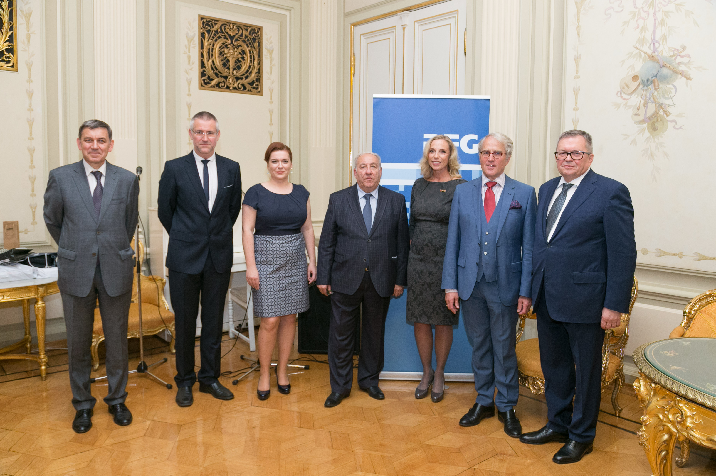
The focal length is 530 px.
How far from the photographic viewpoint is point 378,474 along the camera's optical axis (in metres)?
2.54

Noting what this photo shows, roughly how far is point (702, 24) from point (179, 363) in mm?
3955

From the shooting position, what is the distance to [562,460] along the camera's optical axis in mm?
2678

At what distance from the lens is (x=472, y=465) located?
2.65 metres

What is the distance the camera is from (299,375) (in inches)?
156

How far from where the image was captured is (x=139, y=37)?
4.84 metres

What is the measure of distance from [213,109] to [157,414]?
317cm

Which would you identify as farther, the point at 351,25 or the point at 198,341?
the point at 351,25

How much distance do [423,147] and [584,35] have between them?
1.45 m

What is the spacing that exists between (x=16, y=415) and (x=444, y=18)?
4.51 m

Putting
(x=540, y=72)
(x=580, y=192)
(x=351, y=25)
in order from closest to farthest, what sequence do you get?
(x=580, y=192) < (x=540, y=72) < (x=351, y=25)

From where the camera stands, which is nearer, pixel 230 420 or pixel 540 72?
pixel 230 420

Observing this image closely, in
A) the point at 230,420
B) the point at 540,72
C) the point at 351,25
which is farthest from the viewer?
the point at 351,25

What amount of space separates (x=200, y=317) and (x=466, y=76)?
126 inches

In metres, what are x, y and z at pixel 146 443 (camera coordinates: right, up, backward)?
(-1.13, -1.10, -2.83)

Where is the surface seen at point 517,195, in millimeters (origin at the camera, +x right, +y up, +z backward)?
(893, 238, -2963)

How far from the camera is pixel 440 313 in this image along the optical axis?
3332 millimetres

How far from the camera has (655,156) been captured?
11.7ft

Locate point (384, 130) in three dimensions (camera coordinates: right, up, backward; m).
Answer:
(0.19, 0.77, -3.81)

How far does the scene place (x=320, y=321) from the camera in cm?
438

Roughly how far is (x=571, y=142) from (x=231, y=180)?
6.61 ft

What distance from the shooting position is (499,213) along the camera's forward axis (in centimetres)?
296

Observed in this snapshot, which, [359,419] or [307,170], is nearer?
[359,419]
